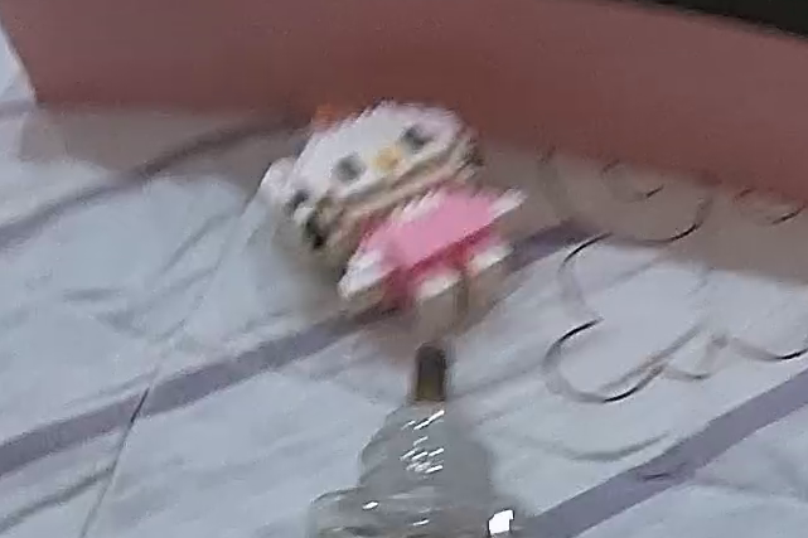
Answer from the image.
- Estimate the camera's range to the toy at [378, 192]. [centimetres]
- Roughly 15.2 centimetres.
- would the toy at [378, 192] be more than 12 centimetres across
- Nope
